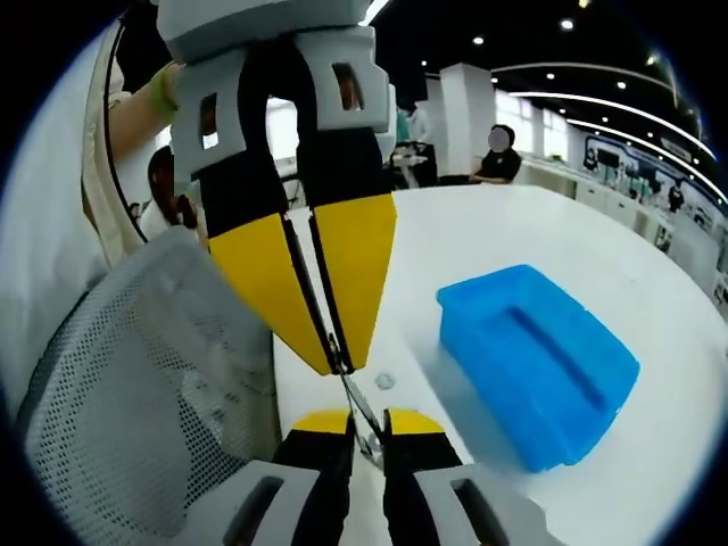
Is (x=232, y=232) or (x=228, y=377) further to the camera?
(x=228, y=377)

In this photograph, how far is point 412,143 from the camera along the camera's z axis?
4.923 ft

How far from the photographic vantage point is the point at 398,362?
0.201 meters

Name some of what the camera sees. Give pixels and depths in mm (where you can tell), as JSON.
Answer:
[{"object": "white bench", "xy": [490, 232], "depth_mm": 414}, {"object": "tweezers", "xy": [354, 397]}, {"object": "container", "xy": [536, 363], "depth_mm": 170}]

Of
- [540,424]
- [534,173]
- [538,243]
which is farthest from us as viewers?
[534,173]

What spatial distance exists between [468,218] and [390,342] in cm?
38.9

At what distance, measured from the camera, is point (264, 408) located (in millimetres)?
182

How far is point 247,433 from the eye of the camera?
151 mm

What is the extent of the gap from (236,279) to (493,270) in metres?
0.329

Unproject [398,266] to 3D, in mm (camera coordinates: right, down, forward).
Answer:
(44, -35, 333)

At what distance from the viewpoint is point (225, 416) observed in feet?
0.476

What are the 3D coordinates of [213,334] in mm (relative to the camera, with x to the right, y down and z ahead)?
(-136, 39, 179)

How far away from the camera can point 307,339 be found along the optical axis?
0.199 ft

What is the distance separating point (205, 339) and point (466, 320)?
0.689 ft

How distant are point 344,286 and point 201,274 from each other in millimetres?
209

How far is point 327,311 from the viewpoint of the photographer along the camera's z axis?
0.877 ft

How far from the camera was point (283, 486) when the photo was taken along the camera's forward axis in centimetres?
4.4
